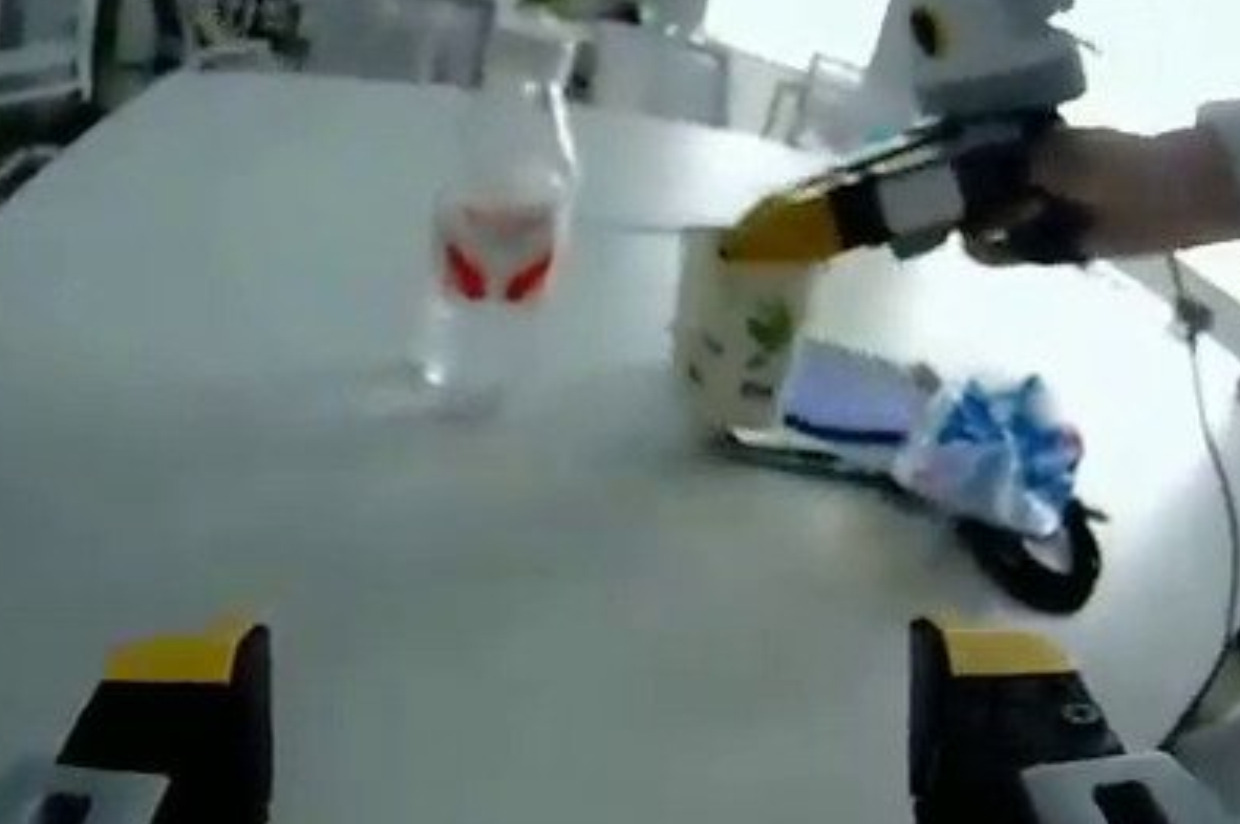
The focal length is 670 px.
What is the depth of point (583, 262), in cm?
51.0
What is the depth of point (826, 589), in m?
0.261
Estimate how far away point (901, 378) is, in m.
0.433
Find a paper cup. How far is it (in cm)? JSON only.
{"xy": [741, 312], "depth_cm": 26.6}
